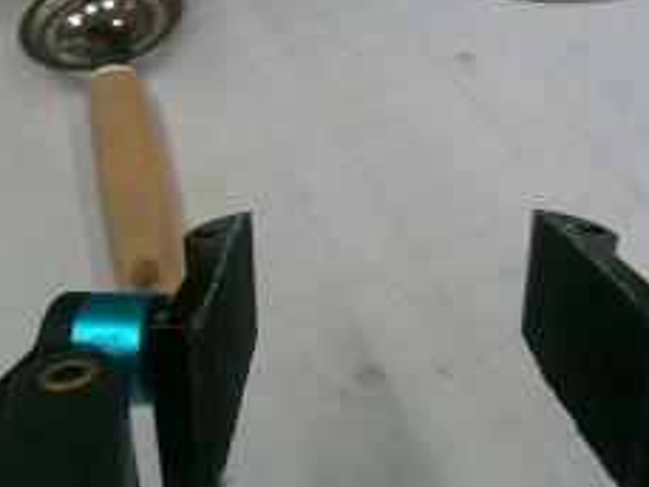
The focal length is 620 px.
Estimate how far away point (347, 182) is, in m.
0.224
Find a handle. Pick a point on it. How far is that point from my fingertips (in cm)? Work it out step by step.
Where the fingertips would meet: pixel (376, 273), depth ≈ 11.2 cm
Handle: pixel (140, 202), depth ≈ 20.5 cm
Ahead = object depth − fingertip depth = 20.5 − 11.2 = 9.3 cm
Right of the fingertips ≈ -7.1 cm
Down from the fingertips ≈ -1.8 cm
Straight-line distance = √(ahead² + right² + down²) = √(9.3² + (-7.1)² + (-1.8)²) = 11.8 cm
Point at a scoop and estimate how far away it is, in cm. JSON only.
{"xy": [106, 15], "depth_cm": 29.0}
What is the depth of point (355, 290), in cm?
19.7
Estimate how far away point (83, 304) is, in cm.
8.3
